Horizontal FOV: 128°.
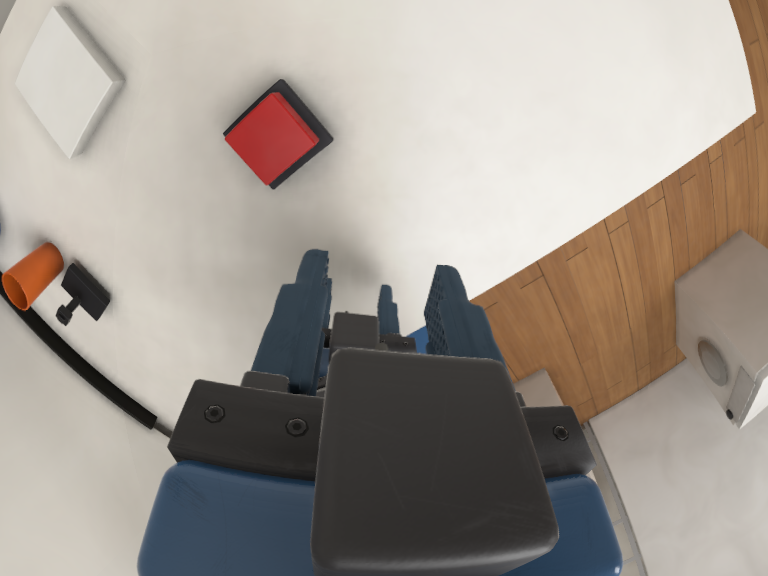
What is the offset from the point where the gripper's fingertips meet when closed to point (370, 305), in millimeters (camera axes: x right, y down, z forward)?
(-13, 22, 237)

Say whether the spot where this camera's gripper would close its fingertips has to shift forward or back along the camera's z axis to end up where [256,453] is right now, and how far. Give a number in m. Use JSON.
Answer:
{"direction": "back", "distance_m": 0.101}

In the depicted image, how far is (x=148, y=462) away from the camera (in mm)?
474

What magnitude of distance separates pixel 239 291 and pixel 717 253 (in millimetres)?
2447

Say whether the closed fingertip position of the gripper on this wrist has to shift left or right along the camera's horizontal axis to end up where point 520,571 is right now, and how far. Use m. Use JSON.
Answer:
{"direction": "right", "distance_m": 0.026}

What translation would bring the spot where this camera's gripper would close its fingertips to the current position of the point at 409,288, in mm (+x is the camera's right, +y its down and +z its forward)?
(31, 3, 225)

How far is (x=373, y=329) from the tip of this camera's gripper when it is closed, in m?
0.078

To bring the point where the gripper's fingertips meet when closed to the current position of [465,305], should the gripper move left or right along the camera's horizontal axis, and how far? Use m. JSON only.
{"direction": "right", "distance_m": 0.033}

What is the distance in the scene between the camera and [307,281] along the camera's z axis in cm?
12.5

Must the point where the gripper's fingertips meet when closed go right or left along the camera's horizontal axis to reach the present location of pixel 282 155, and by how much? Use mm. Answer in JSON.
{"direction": "left", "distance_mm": 79}

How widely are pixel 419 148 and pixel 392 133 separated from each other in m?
0.028

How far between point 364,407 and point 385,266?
1.061ft

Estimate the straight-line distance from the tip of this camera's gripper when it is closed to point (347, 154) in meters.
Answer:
0.188

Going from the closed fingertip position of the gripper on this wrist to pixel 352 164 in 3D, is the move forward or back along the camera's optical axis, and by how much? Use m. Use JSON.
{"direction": "forward", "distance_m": 0.146}

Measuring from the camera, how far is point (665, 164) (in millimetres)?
294

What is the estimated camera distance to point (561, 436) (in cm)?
7.0

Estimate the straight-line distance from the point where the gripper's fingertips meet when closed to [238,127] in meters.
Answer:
0.187

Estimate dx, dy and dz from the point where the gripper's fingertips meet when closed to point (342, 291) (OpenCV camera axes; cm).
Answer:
(-4.4, 0.6, 22.5)

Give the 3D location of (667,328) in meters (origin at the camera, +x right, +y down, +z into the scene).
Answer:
(1.914, 0.273, 1.768)

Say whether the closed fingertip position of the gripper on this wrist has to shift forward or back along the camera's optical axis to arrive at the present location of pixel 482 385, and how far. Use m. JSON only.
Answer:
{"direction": "back", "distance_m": 0.106}
